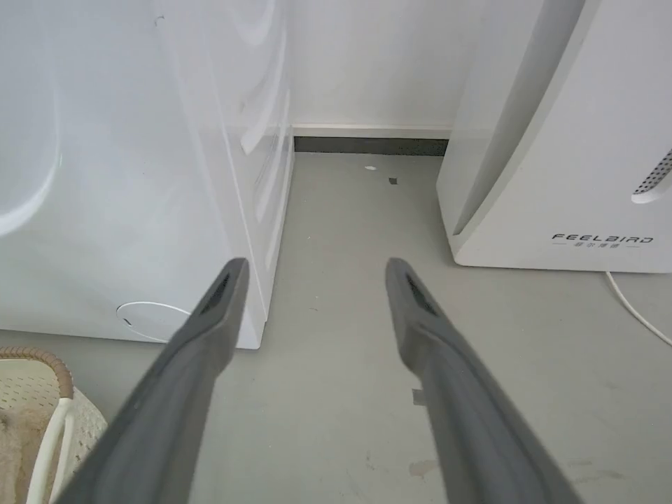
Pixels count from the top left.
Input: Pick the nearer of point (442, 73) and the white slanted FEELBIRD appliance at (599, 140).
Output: The white slanted FEELBIRD appliance at (599, 140).
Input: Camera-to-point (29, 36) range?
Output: Approximately 0.183 m.
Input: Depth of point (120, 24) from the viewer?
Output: Approximately 0.164 m.
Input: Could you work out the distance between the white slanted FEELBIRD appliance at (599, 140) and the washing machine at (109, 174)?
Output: Approximately 0.479 m.
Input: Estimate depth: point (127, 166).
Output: Approximately 0.233 m.
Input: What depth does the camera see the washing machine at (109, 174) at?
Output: Approximately 0.238 m.
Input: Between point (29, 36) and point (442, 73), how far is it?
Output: Approximately 0.668 m.
